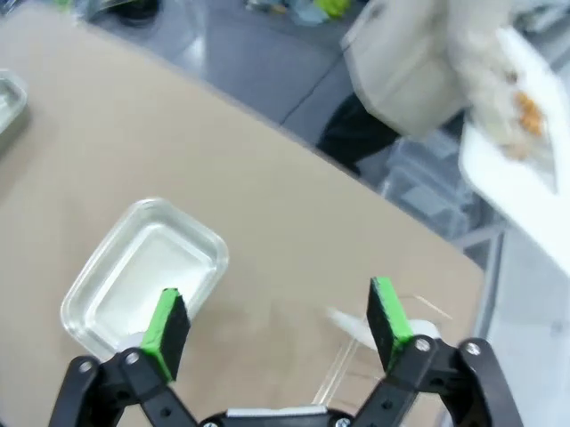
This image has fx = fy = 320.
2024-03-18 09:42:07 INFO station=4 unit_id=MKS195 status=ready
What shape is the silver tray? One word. Rectangular
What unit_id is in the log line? The unit_id in the log line is MKS195.
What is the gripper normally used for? Grasping and holding objects
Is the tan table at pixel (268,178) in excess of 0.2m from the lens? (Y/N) Y.
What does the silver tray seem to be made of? Shiny metal
